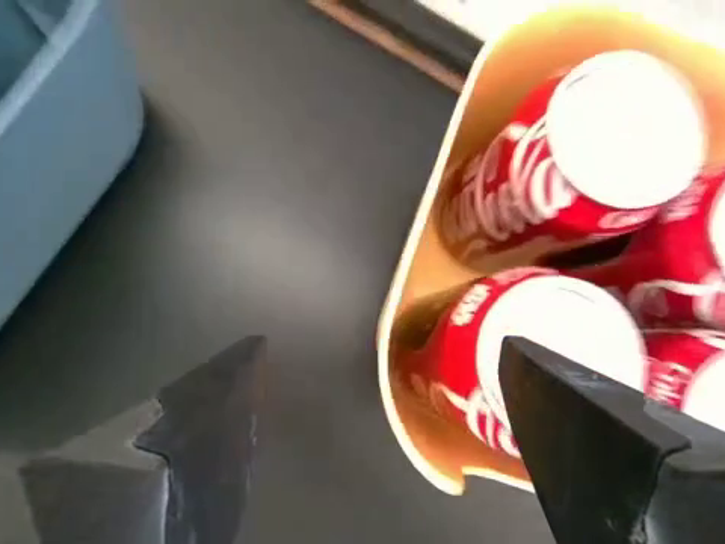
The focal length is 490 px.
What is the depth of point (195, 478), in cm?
6.8
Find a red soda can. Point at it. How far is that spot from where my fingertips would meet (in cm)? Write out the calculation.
Where the fingertips would meet: at (384, 358), depth ≈ 10.9 cm
Red soda can: at (595, 156), depth ≈ 15.7 cm
Ahead = object depth − fingertip depth = 15.7 − 10.9 = 4.8 cm
Right of the fingertips ≈ 7.3 cm
Down from the fingertips ≈ -5.6 cm
Distance = √(ahead² + right² + down²) = √(4.8² + 7.3² + (-5.6)²) = 10.4 cm
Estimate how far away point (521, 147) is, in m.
0.168
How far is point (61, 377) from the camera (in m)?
0.260
